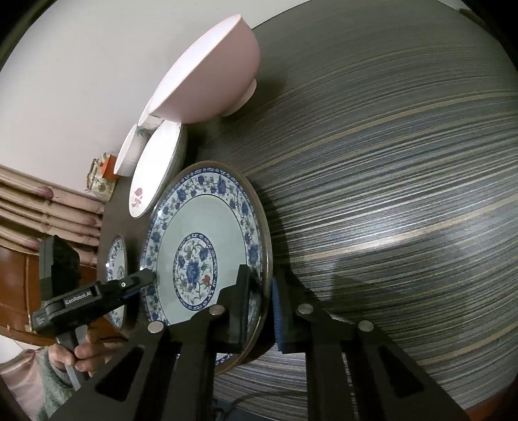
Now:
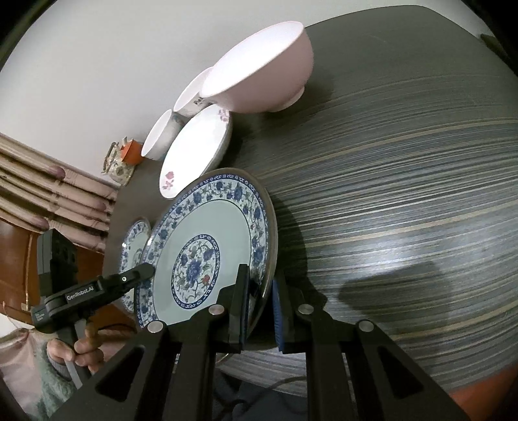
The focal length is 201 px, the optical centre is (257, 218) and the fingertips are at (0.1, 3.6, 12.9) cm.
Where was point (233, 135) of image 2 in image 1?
[189, 146]
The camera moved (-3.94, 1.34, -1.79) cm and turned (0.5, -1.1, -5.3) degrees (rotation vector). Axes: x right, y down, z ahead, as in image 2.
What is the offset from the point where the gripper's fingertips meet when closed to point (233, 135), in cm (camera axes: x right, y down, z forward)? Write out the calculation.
Same point in image 1: (189, 146)
Lens distortion: too large to triangulate
Depth ≈ 27.2 cm
Right of the camera ≈ -3.5 cm
Down from the camera ≈ -12.0 cm
From the fingertips = (right, down, depth) − fingertips = (-3.5, -12.0, 27.2) − (0.1, 3.6, 12.9) = (-3.6, -15.6, 14.3) cm
Between the fingers? no
